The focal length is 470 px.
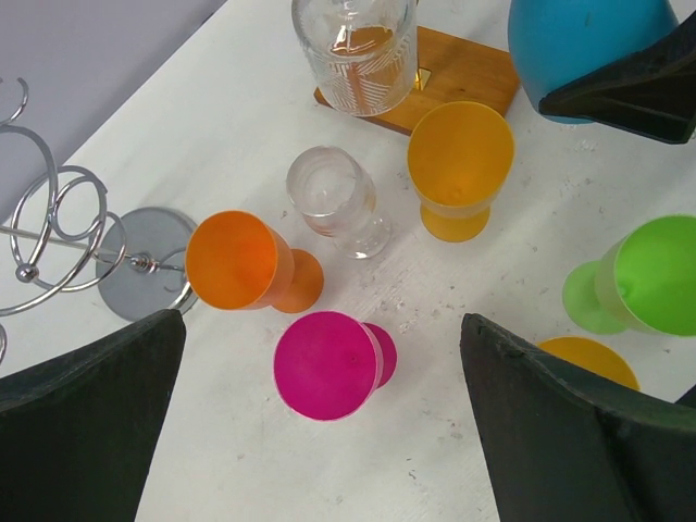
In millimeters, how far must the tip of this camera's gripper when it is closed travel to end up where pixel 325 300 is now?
388

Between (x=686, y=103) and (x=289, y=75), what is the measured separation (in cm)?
45.4

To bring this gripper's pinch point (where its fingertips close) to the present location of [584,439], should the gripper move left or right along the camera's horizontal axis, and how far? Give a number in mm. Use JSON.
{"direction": "right", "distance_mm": 46}

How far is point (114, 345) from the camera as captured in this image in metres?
0.105

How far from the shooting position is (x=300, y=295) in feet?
1.746

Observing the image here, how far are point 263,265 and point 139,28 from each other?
38.2 centimetres

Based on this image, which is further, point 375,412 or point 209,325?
point 209,325

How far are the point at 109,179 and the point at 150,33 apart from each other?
0.646 ft

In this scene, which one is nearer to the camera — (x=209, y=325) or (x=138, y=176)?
(x=209, y=325)

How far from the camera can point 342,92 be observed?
0.280 m

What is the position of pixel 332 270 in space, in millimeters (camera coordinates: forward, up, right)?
(539, -11, -18)

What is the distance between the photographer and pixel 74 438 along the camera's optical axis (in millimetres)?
86

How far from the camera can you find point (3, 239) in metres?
0.635

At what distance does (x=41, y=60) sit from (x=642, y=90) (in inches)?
23.14

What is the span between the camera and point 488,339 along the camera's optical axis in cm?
12.1

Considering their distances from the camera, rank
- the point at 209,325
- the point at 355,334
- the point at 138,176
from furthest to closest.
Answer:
the point at 138,176 > the point at 209,325 > the point at 355,334

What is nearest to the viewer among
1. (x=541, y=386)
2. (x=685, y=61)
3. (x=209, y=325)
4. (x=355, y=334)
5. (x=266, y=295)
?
(x=541, y=386)

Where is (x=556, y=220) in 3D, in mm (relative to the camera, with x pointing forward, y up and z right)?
(500, 43, 219)

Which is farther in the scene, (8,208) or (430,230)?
(8,208)

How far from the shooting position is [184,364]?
0.556 m

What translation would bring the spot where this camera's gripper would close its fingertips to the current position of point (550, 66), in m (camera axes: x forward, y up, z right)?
(0.120, 0.129, 0.124)

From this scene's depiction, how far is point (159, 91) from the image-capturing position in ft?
2.042

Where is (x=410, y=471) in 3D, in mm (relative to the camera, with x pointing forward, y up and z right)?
(489, -220, 65)

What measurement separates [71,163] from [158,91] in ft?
0.512

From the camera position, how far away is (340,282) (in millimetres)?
535

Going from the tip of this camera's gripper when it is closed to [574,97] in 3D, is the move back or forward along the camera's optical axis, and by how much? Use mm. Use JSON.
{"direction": "forward", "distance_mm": 119}

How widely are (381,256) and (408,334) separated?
3.61 inches
